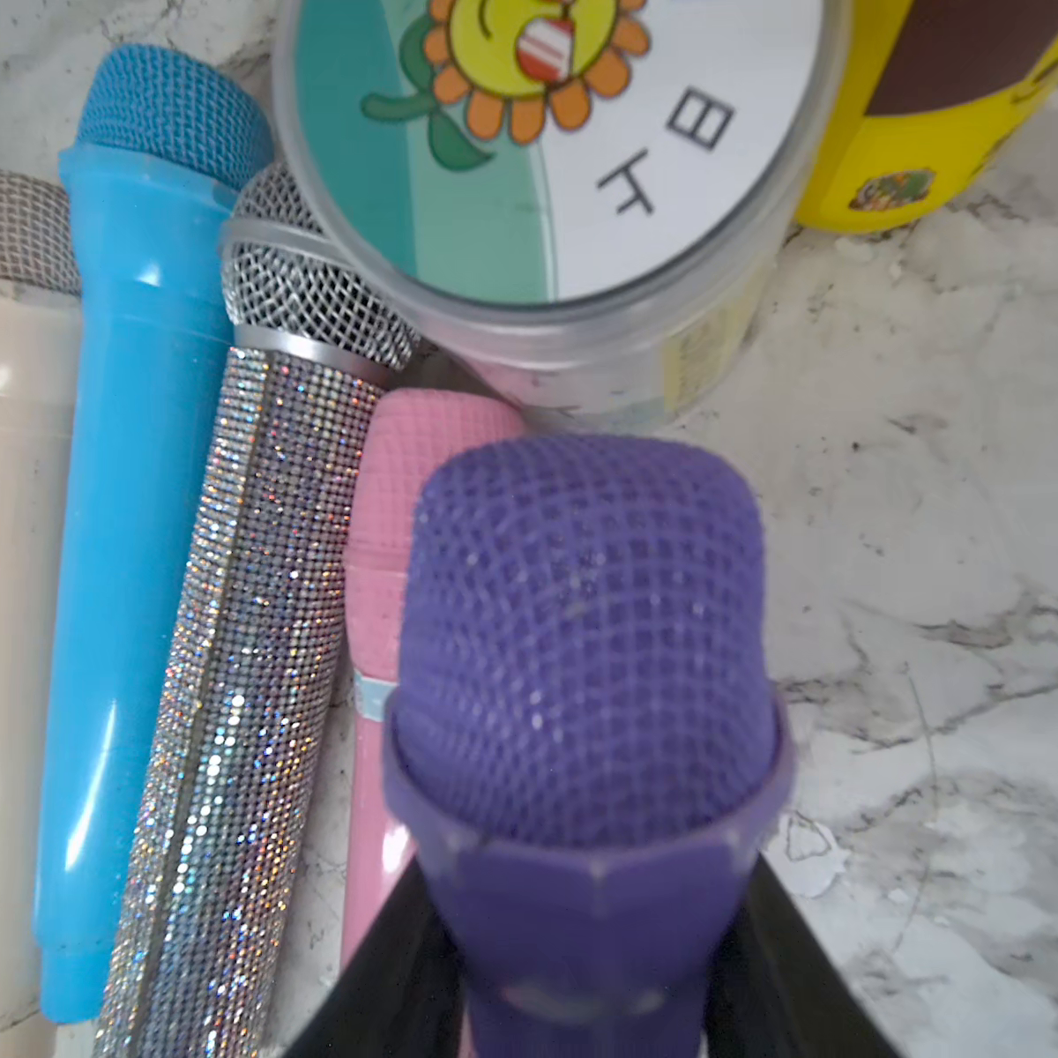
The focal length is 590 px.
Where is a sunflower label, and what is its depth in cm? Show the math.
Location: (539, 141)
Edges: (308, 152), (778, 152)
Size in pixels = 778 − 308 = 470 px
Actual size ≈ 6.7 cm
Depth = focal length × actual size / size in pixels = 590 × 6.7 / 470 = 8.4 cm
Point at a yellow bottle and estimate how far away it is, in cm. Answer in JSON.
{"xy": [956, 68], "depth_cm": 9.8}
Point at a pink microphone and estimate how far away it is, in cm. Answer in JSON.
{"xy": [427, 424], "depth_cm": 12.8}
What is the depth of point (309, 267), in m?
0.130
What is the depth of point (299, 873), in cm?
17.3
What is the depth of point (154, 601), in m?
0.150
